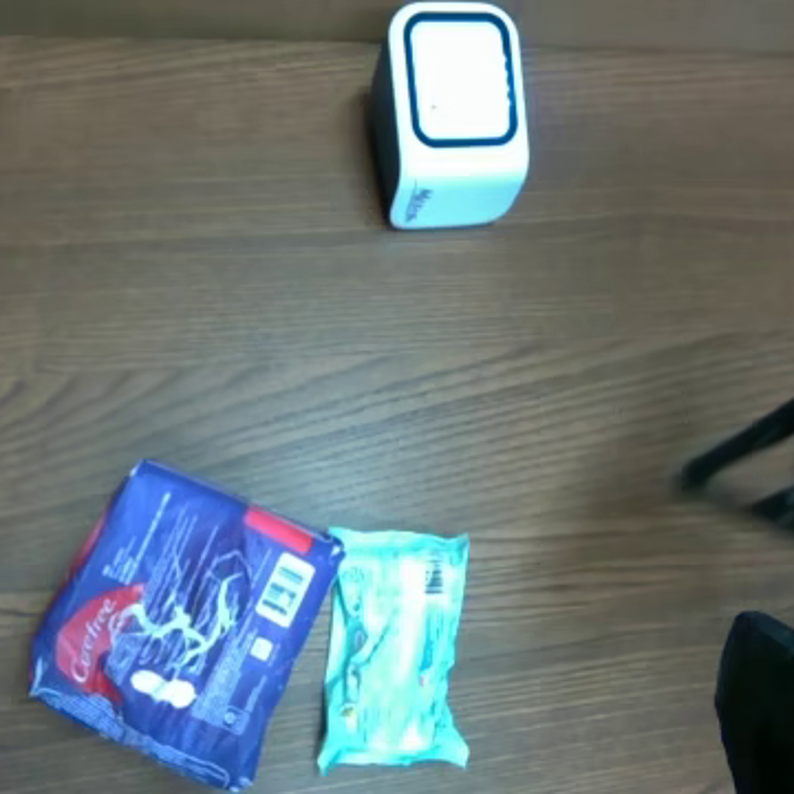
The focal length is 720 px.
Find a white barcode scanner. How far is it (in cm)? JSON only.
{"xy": [448, 84], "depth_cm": 44.9}
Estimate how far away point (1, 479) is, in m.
0.405
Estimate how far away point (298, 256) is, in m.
0.481
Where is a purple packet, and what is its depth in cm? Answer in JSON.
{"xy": [179, 618], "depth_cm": 34.2}
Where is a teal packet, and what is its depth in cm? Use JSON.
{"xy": [389, 726], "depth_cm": 37.7}
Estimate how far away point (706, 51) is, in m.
0.608
